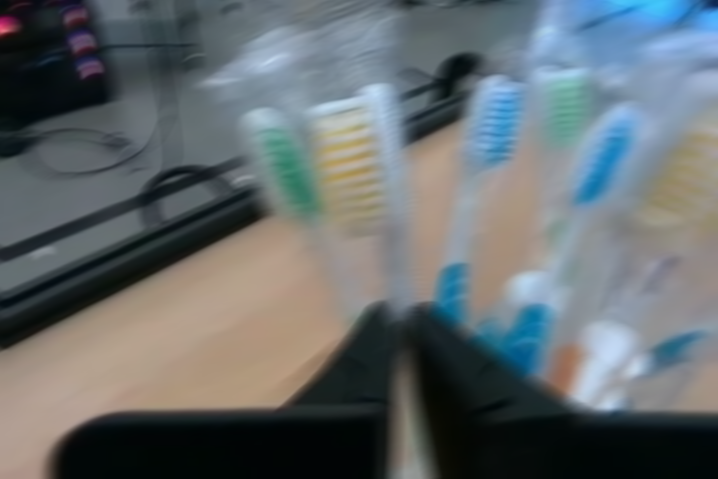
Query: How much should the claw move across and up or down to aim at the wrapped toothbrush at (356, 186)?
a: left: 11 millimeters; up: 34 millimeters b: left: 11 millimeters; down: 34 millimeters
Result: a
